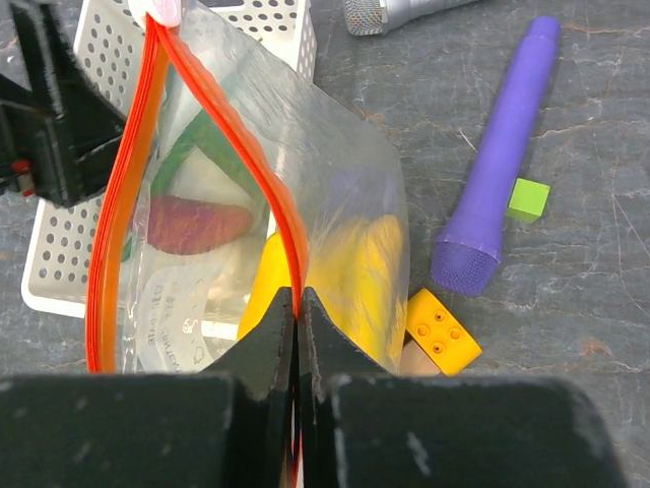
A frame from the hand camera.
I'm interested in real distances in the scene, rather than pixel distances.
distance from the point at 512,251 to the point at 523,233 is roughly 17mm
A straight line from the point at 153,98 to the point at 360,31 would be 305mm long.
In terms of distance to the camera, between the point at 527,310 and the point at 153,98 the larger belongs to the point at 527,310.
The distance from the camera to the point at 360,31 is 394mm.
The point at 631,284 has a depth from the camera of 340mm.
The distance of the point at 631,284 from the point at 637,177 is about 84mm.
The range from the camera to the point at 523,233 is 360mm.
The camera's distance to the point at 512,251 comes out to 359mm.
